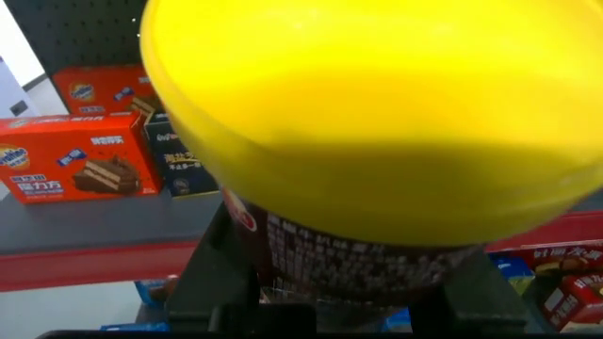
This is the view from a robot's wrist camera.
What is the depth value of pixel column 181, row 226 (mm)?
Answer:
357 mm
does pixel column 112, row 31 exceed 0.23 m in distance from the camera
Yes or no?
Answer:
Yes
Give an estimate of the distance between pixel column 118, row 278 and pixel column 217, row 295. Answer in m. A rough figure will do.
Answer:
0.35 m
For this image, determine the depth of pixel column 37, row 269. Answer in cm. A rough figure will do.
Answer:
34 cm
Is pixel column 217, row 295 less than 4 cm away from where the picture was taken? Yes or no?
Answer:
No
